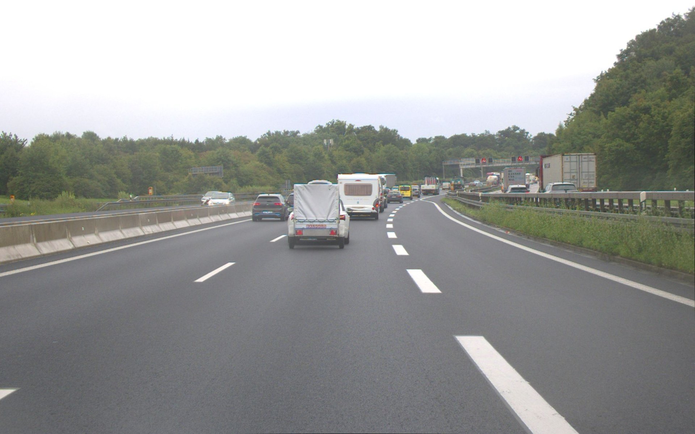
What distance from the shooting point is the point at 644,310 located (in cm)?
1687

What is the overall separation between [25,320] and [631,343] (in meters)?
7.11

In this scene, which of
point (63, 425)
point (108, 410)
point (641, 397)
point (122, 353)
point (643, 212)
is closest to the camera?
point (63, 425)

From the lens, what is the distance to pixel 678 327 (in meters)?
14.5

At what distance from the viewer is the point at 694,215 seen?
2546cm

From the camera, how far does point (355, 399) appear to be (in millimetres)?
9312

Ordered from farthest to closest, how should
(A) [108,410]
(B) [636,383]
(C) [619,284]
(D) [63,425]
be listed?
1. (C) [619,284]
2. (B) [636,383]
3. (A) [108,410]
4. (D) [63,425]

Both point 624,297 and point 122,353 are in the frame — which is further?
point 624,297

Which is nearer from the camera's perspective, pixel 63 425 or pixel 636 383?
pixel 63 425

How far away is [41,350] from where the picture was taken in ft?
39.8

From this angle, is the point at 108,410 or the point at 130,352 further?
the point at 130,352

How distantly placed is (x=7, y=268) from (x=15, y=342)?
42.3ft

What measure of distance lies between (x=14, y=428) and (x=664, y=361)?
6143 mm

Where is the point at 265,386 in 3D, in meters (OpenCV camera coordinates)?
(-0.64, 1.38, 9.92)

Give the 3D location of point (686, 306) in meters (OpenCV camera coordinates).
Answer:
(4.82, 1.32, 17.50)

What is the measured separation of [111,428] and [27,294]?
11025 millimetres

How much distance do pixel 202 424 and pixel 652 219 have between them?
20.4 m

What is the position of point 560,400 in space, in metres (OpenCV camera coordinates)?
(1.62, 1.41, 9.35)

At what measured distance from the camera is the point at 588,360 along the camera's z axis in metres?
11.5

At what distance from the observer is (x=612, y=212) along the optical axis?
112 ft

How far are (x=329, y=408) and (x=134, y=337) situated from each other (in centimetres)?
471

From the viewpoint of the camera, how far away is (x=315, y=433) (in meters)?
7.91

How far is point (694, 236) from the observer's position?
24327 millimetres
